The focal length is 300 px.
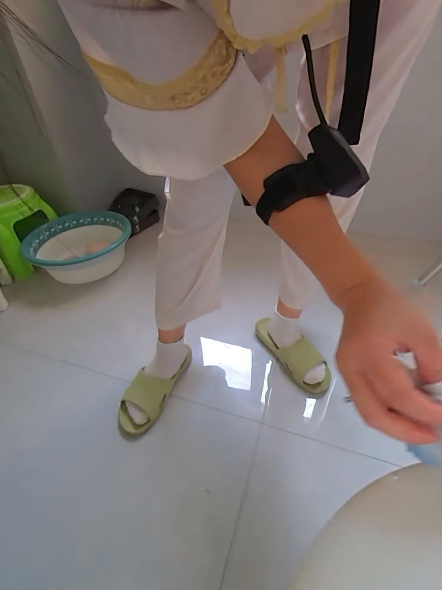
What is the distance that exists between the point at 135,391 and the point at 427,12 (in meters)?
0.825

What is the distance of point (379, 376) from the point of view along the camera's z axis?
0.672 ft

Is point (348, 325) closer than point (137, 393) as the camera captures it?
Yes

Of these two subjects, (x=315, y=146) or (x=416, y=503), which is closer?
(x=416, y=503)

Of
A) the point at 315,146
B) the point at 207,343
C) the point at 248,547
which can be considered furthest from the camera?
the point at 207,343

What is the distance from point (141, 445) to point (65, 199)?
1.084 m

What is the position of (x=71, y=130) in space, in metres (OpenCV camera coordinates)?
(-0.637, -0.702, 1.263)

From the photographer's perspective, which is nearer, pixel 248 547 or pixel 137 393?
pixel 248 547

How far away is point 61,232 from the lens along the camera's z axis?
1209 mm

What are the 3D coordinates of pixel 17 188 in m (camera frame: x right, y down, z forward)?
(-0.776, -0.405, 1.131)

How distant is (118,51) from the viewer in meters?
0.218

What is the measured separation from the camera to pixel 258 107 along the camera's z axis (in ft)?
0.945

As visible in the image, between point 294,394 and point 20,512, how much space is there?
88.1 centimetres

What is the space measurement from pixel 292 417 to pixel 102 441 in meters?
0.758

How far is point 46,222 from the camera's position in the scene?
1207 millimetres

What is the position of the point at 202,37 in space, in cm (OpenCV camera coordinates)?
(-1.3, -18.6, 21.4)

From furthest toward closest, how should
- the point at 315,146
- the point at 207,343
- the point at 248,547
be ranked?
the point at 207,343 > the point at 248,547 > the point at 315,146

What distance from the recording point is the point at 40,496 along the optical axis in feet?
3.029

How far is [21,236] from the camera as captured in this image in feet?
3.771

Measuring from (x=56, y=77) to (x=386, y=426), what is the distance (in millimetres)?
1537

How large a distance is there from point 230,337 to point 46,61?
120.9 centimetres

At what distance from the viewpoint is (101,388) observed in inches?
44.40

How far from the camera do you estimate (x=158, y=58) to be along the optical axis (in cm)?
22.2
